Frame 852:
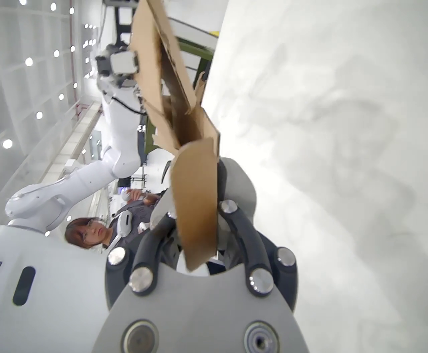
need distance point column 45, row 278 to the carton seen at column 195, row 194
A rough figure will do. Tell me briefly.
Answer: Straight line: 422 millimetres.
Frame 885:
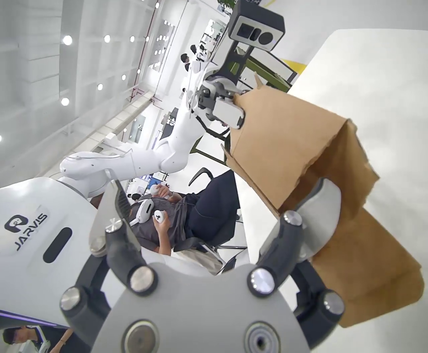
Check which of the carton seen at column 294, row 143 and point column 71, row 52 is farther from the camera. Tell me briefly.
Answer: Point column 71, row 52, I'd say.
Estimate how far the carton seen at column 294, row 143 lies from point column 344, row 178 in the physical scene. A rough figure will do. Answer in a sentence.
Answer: That's roughly 37 millimetres.
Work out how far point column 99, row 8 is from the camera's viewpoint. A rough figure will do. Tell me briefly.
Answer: Looks like 3756 millimetres.
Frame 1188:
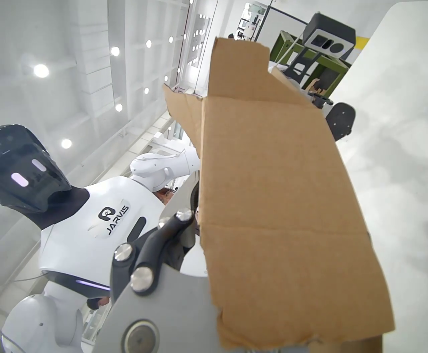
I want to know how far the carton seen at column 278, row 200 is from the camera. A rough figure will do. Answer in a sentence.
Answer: The carton seen at column 278, row 200 sits about 65 millimetres away.
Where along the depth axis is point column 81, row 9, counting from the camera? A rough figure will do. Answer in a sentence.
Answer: It's about 3000 millimetres away.
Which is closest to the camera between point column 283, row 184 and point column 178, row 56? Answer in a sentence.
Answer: It looks like point column 283, row 184 is nearer.
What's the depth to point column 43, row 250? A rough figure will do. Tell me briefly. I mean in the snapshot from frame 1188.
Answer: About 321 millimetres.
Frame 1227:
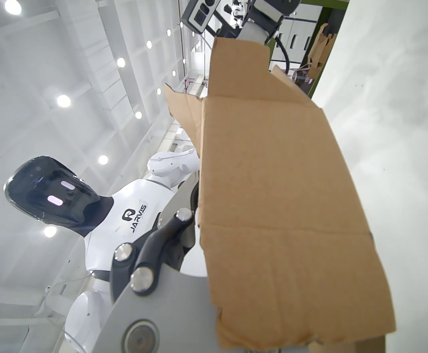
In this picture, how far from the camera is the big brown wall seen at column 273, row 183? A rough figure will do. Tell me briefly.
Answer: Estimated at 67 millimetres.
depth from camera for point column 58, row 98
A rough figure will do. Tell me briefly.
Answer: Estimated at 3320 millimetres.
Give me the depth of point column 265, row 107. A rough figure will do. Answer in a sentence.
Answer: That's 92 millimetres.
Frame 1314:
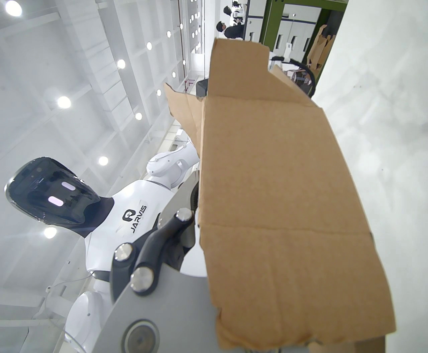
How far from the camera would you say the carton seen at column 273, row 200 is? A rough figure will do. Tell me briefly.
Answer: Maybe 65 millimetres.
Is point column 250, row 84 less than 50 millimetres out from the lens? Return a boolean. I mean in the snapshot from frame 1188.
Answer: False
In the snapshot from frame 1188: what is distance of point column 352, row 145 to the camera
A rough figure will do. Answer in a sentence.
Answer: The camera is 371 millimetres from point column 352, row 145.
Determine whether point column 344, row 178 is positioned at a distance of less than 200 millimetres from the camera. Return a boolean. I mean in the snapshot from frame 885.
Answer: True
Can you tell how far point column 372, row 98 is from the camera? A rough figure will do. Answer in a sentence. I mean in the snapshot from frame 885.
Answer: It's 276 millimetres away.
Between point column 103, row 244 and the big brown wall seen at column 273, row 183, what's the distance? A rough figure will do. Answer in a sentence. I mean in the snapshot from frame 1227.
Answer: They're about 453 millimetres apart.
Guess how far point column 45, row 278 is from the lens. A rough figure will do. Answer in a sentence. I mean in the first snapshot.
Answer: Its depth is about 279 millimetres.
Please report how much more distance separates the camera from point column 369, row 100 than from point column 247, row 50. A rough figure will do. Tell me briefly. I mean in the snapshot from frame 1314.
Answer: Roughly 205 millimetres.
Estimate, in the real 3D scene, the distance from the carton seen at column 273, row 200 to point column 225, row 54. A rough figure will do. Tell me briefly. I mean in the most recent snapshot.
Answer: Approximately 81 millimetres.
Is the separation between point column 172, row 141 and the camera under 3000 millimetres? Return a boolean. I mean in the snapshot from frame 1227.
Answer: False
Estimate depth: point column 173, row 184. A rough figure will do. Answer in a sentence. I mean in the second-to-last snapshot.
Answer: It's roughly 625 millimetres from the lens.
